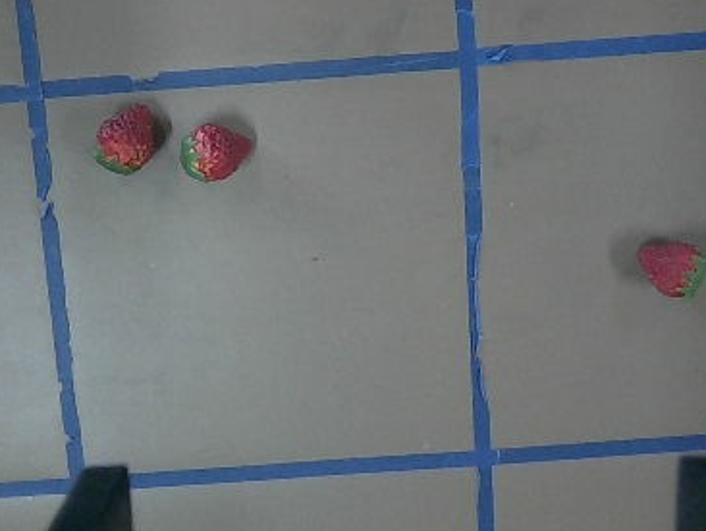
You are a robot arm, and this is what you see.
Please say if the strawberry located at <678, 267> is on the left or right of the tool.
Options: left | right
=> right
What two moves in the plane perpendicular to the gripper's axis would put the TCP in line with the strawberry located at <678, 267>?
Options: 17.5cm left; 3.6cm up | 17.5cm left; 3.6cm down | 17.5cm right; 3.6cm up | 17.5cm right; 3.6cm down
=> 17.5cm right; 3.6cm down
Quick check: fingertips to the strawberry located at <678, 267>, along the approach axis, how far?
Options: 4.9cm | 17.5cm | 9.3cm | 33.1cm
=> 33.1cm
